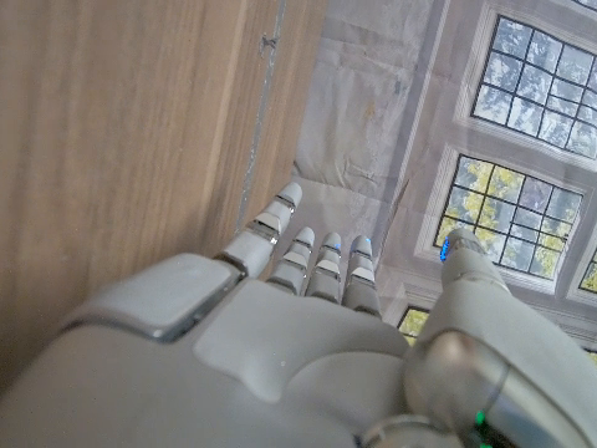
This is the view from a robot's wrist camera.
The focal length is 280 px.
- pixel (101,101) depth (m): 0.096
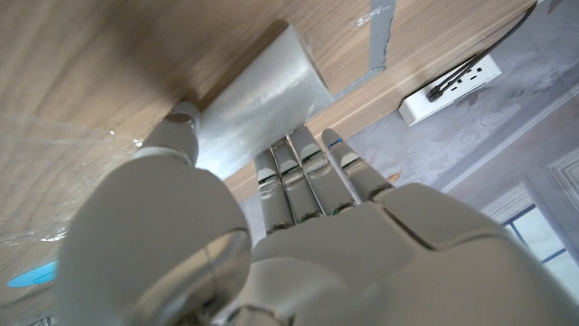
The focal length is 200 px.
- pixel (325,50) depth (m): 0.150
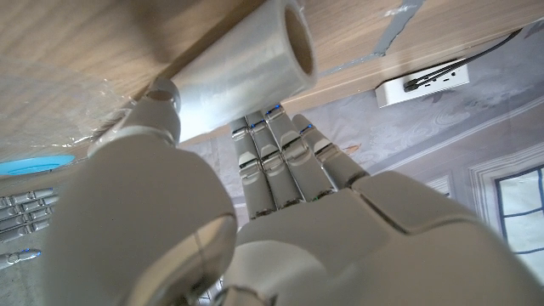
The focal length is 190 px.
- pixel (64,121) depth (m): 0.178
